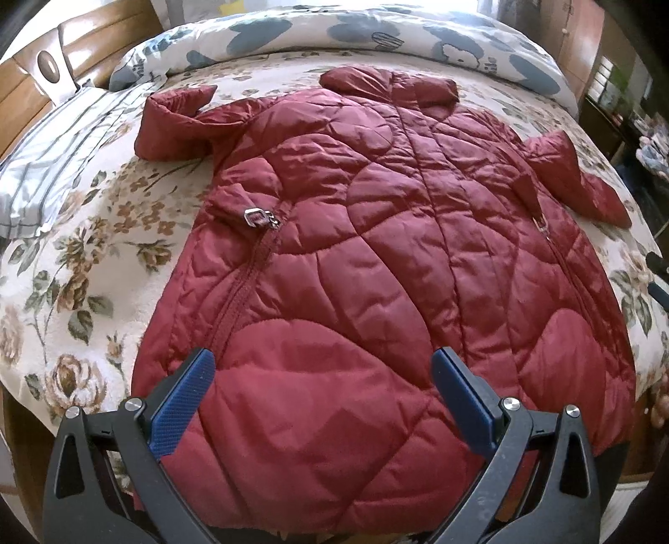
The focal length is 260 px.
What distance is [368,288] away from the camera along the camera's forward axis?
0.184m

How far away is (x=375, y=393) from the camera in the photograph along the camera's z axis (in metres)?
0.143

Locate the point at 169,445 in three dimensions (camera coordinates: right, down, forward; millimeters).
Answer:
(-51, 57, 61)

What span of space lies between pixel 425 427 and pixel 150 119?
1.377 ft

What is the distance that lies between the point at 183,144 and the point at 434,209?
293 mm

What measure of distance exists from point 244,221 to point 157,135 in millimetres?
194

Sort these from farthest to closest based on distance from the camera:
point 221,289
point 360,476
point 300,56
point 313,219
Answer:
point 300,56 → point 313,219 → point 221,289 → point 360,476

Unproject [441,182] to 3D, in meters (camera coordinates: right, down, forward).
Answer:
(0.130, -0.099, 0.246)

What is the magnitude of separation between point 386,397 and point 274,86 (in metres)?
0.609

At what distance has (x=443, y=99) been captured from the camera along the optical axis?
1.146 feet

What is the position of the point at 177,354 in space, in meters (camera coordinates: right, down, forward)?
(-0.103, 0.057, 0.157)

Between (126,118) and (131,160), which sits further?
(126,118)

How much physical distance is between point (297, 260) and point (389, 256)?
0.071 metres

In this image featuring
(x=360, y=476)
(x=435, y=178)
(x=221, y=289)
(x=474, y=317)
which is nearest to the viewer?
(x=360, y=476)

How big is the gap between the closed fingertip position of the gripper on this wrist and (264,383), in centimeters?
5.0

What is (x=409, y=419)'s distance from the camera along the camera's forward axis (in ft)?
0.435

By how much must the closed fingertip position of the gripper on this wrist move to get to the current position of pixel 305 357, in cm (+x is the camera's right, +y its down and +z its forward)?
(-1.1, 1.9, 3.1)

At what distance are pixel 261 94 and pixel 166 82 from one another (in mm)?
540

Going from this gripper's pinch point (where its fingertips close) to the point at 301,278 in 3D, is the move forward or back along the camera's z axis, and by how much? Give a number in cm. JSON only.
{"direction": "forward", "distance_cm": 6.2}

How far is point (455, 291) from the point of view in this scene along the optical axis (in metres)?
0.181

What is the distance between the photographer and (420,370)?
15.5cm

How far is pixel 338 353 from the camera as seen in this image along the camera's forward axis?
0.162m

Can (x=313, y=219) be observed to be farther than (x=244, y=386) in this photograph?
Yes

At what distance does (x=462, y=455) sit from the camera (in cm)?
11.6

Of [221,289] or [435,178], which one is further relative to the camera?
[435,178]

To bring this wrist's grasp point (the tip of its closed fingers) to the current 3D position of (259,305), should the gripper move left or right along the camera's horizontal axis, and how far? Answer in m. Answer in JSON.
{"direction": "left", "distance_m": 0.046}

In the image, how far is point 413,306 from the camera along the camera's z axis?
0.579 ft
